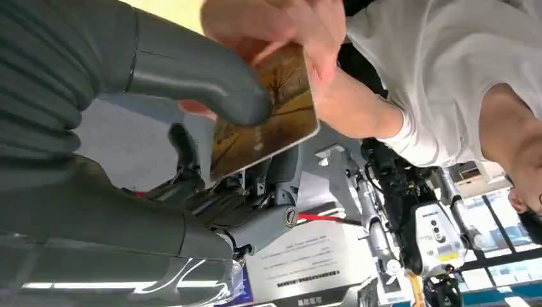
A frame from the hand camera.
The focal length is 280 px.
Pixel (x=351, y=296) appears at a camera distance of 21 feet.
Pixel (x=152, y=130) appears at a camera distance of 7 feet.
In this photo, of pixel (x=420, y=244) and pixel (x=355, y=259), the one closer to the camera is pixel (x=420, y=244).
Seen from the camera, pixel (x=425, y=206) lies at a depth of 5 feet.
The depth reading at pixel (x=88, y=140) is 7 feet.
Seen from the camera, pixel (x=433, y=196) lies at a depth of 6 feet.
